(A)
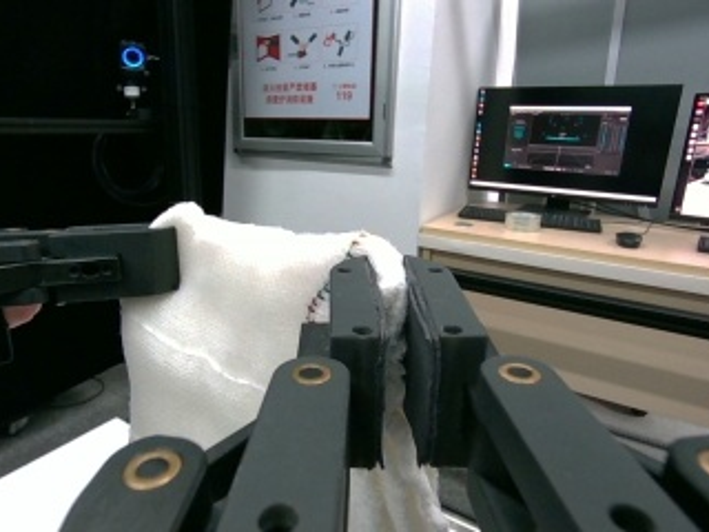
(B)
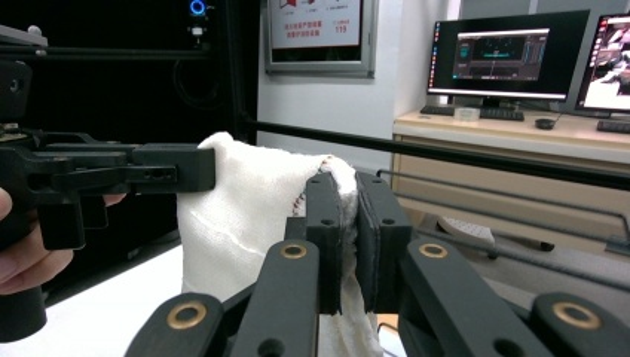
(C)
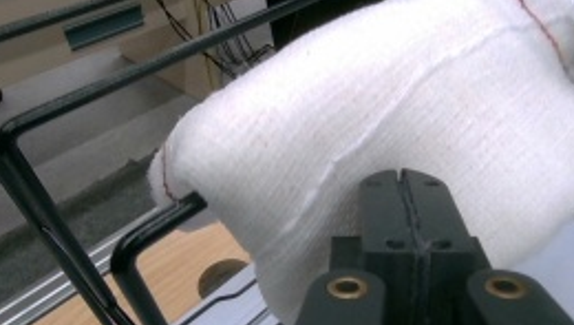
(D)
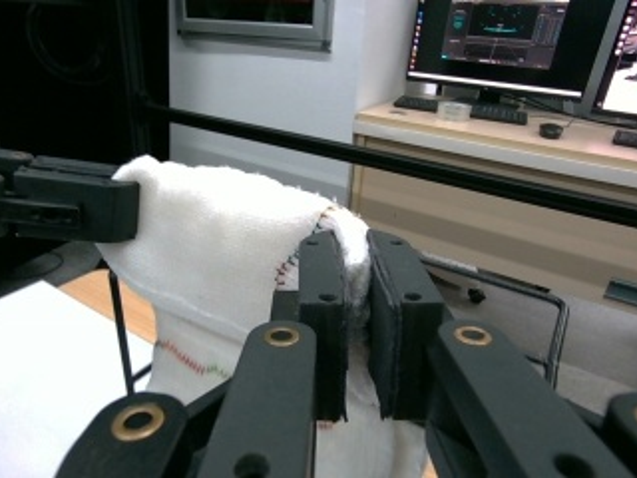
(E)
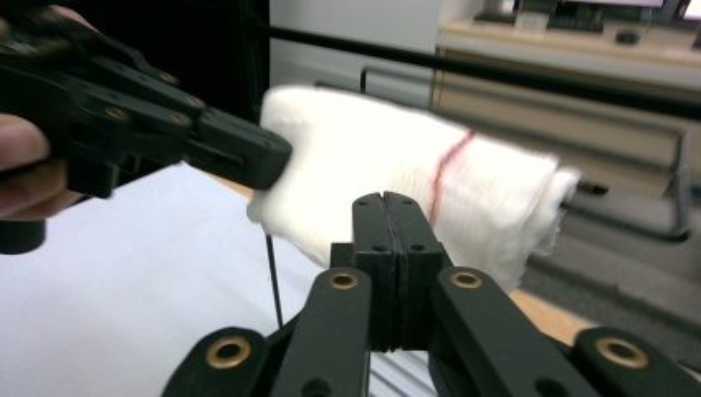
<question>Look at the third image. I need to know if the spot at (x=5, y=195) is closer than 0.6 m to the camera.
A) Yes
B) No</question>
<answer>B</answer>
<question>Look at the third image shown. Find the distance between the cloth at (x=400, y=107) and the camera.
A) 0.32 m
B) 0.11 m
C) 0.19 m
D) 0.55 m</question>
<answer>B</answer>
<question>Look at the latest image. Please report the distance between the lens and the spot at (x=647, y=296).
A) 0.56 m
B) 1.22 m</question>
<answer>B</answer>
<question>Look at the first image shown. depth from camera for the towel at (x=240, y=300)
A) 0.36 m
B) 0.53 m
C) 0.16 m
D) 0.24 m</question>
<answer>C</answer>
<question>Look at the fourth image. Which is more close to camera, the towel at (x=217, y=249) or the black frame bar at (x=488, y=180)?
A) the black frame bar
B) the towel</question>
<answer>B</answer>
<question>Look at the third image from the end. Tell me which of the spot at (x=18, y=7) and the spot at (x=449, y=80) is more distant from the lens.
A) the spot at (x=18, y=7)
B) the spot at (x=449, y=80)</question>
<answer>A</answer>
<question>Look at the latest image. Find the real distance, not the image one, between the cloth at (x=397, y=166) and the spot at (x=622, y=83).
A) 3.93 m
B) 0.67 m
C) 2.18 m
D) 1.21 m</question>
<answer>D</answer>
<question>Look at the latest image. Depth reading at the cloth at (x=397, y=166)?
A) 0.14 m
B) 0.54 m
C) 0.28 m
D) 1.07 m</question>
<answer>A</answer>
